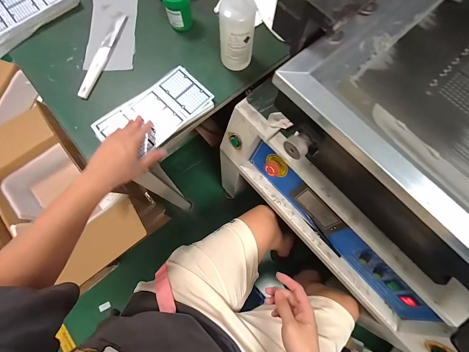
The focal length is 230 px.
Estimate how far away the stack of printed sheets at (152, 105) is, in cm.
51.4
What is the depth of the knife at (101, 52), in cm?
55.5
